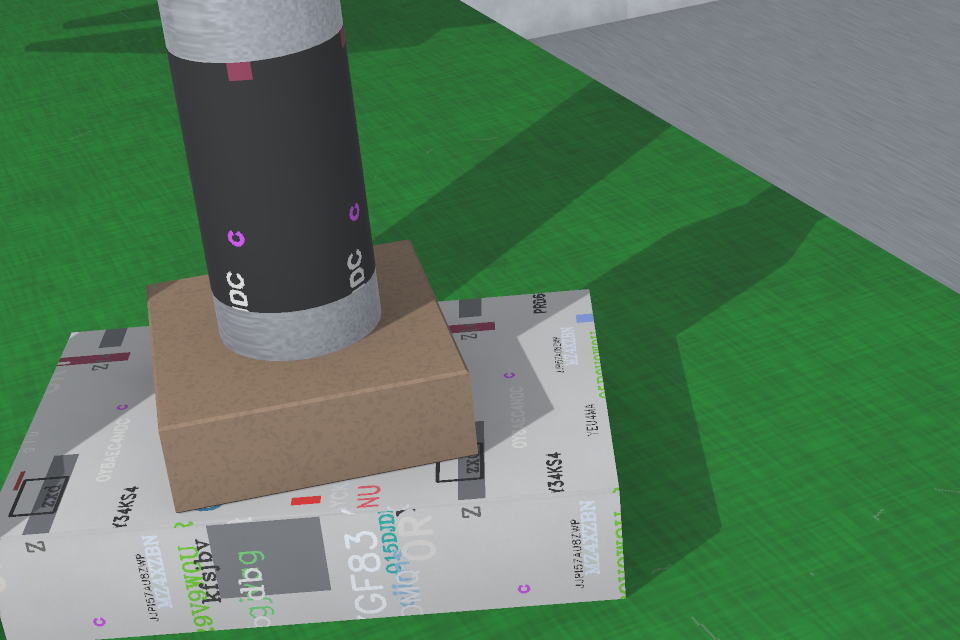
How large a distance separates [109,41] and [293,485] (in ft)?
1.850

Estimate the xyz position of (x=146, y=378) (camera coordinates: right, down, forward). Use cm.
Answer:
(-10.3, 1.8, 50.6)

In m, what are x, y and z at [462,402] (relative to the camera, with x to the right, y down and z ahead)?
(-0.005, 0.022, 0.441)

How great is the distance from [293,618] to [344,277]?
9.4 centimetres

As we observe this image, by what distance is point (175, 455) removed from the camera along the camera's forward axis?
1.408ft

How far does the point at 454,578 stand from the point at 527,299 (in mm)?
118

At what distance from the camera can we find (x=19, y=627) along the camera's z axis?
44.9 cm

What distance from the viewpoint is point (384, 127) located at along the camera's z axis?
77.9cm

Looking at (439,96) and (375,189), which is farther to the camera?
(439,96)

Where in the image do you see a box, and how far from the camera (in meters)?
(308, 403), 0.431 meters

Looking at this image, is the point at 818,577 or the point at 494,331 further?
the point at 494,331

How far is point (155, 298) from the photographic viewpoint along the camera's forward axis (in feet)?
1.618

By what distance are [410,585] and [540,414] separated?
0.062m

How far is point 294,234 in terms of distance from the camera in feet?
1.422

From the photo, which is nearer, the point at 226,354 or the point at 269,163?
the point at 269,163

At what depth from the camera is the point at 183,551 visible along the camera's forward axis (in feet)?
1.434

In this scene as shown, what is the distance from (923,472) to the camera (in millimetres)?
486

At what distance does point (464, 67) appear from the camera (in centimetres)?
84.5
